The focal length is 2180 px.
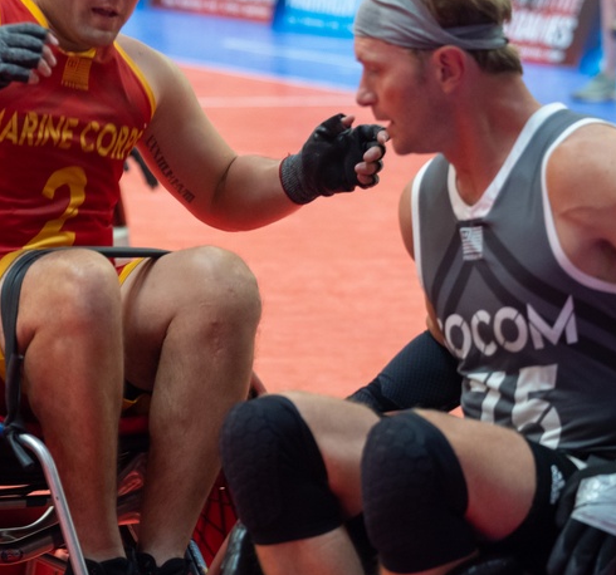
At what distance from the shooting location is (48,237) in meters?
4.51

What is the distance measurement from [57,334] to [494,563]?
3.67 feet

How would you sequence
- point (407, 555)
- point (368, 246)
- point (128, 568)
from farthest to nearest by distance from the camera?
point (368, 246)
point (128, 568)
point (407, 555)

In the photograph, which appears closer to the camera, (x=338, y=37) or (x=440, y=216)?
(x=440, y=216)

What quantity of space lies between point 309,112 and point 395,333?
6.00 m

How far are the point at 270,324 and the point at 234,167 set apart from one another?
132 inches

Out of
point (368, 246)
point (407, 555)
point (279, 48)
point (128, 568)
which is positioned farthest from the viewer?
point (279, 48)

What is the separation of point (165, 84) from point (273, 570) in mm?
1495

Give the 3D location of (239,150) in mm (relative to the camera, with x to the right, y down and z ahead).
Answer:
(-376, -756, 11973)

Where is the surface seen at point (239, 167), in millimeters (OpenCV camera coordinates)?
(-150, -262, 4764)

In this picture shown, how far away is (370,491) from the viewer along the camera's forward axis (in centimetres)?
329

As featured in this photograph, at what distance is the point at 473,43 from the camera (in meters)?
3.55

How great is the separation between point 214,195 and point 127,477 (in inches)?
27.9

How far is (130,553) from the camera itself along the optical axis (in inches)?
169

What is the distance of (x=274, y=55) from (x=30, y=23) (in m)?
13.3

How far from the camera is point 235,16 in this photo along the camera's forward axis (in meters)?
20.1

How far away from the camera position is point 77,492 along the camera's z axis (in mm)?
4132

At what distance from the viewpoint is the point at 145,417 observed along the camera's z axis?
4.38 meters

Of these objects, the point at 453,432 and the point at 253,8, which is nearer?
the point at 453,432

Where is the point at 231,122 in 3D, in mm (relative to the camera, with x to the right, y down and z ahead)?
(-462, -1004, 13237)

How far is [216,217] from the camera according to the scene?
4.83 m

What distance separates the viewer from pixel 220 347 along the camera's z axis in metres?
4.25
